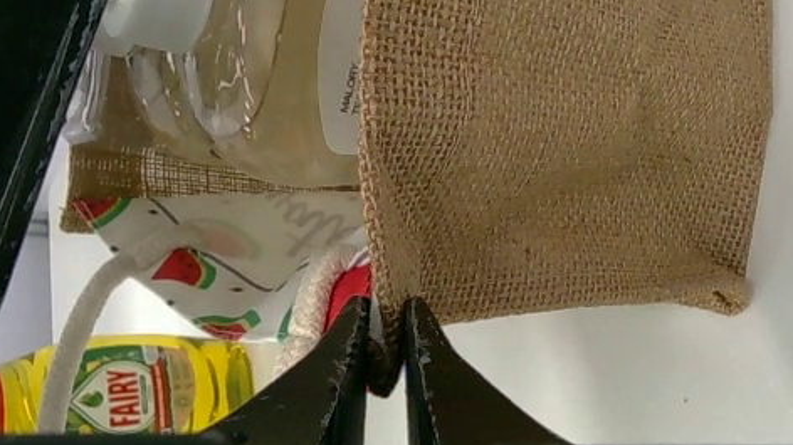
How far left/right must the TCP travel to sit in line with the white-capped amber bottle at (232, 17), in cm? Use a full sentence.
The lateral offset of the white-capped amber bottle at (232, 17) from the gripper fingertips is 4.4cm left.
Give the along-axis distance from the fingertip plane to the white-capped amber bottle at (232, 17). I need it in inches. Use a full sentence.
Along where the gripper points, the separation between its tips and the white-capped amber bottle at (232, 17) is 3.3in.
